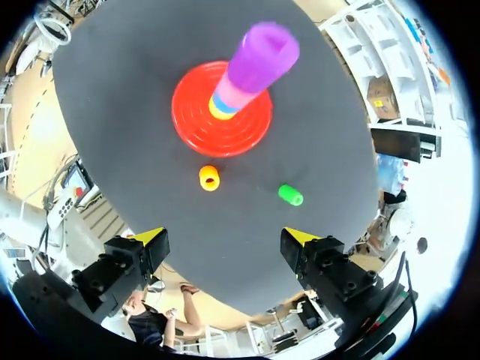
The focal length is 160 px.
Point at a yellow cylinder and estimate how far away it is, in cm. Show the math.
Position in the image: (208, 175)
Edges: (199, 178), (219, 178)
Size in the image = 219 − 199 = 20 px
Real size ≈ 2.8 cm
Distance = focal length × real size ÷ size in the image = 160 × 2.8 ÷ 20 = 22.4 cm
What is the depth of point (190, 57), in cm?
22.4
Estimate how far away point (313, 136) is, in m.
0.303
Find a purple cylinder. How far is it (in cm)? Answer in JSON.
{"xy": [267, 52], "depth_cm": 6.1}
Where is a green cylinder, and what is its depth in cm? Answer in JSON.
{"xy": [287, 193], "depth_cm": 28.7}
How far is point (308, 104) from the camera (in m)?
0.284
